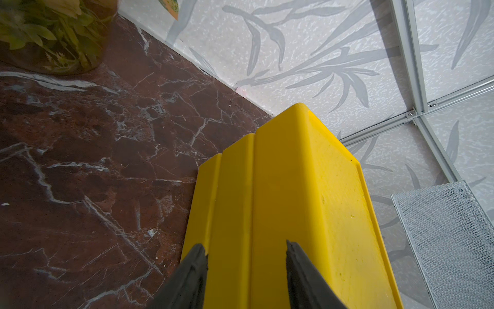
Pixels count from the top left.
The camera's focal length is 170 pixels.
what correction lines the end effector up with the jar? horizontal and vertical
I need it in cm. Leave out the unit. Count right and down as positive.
-22.0, -11.4
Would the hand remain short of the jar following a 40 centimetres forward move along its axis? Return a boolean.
false
